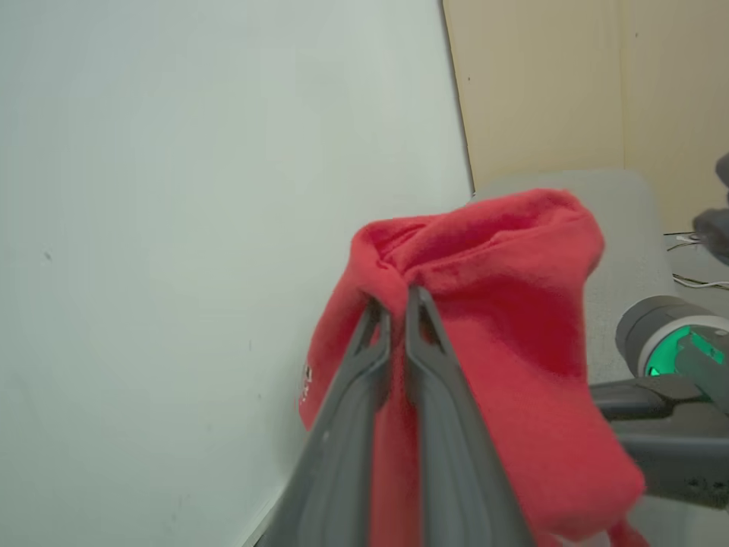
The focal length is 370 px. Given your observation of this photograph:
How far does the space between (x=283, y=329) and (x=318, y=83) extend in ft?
1.761

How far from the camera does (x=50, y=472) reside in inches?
16.19

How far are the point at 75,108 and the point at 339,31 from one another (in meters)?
0.641

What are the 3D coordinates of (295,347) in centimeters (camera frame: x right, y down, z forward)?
(-13.8, 15.0, 75.0)

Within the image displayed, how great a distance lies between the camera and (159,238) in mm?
544

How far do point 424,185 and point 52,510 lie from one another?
3.312ft

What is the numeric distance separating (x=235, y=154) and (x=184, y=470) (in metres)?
0.509

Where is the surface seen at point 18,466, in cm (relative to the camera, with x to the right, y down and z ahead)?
(-36.7, 20.5, 38.9)

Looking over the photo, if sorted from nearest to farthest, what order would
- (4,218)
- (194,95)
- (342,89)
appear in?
1. (4,218)
2. (194,95)
3. (342,89)

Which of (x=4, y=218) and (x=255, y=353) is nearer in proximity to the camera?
(x=4, y=218)

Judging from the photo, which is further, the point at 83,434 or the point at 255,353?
the point at 255,353

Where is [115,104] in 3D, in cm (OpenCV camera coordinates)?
(-32.5, -22.1, 50.7)

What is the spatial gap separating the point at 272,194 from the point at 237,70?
215mm

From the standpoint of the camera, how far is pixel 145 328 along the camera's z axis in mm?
517

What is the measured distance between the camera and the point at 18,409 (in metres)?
0.396

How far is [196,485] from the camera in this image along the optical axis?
21.86 inches

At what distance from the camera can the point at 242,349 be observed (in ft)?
2.116

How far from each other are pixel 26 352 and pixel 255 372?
32.4 centimetres

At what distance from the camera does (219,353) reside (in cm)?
60.7

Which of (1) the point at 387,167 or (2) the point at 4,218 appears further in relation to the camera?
(1) the point at 387,167

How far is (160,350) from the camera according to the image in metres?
0.531

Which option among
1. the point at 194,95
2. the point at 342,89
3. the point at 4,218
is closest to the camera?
the point at 4,218

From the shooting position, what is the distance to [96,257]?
1.561ft
